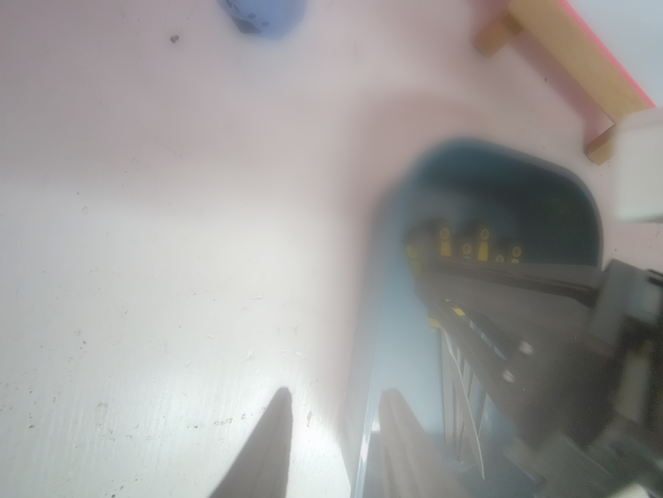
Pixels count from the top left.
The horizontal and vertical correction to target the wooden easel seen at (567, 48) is 6.5 in right and 4.4 in up.
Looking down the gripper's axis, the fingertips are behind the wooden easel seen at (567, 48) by 7.0 in.
